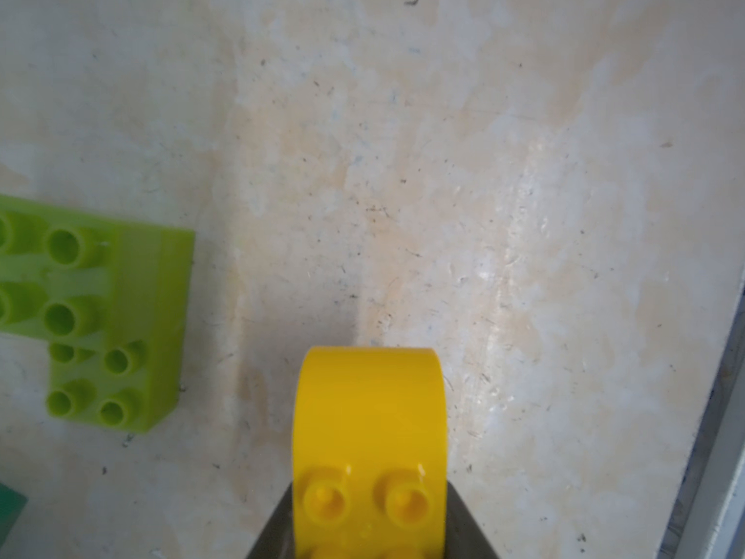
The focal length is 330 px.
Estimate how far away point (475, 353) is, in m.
0.122
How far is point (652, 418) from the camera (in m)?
0.128
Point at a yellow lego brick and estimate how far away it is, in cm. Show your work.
Location: (371, 425)
Endpoints: (293, 463), (445, 463)
Span in pixels = 445 - 293 = 152 px
Real span: about 3.0 cm
Distance = focal length * real span / span in pixels = 330 * 3.0 / 152 = 6.5 cm
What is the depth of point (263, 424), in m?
0.123
